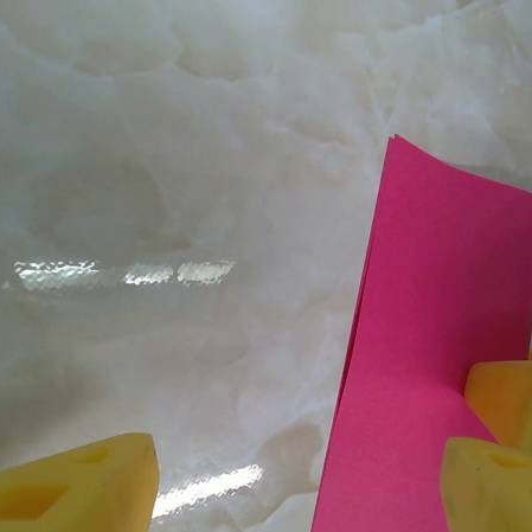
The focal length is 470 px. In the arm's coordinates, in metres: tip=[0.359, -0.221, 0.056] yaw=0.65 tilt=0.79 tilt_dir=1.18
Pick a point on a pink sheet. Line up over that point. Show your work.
Pink sheet: pixel (448, 290)
Spot straight below the gripper: (199, 405)
Gap right in the image ≈ 0.107 m
Gap up in the image ≈ 0.025 m
Image right, in the arm's axes = (cos(yaw), sin(yaw)) = (cos(0.65), sin(0.65)) = (0.796, 0.605)
Image up, in the arm's axes = (-sin(yaw), cos(yaw)) = (-0.605, 0.796)
Move = gap right × image right + gap up × image up = 0.107 × (0.796, 0.605) + 0.025 × (-0.605, 0.796) = (0.070, 0.085) m
New position = tip + move = (0.359, -0.221) + (0.070, 0.085) = (0.429, -0.136) m
Distance to move = √(0.070² + 0.085²) = 0.110 m
Lined up already (within 0.02 m)? 0.110 ≥ 0.02, so no
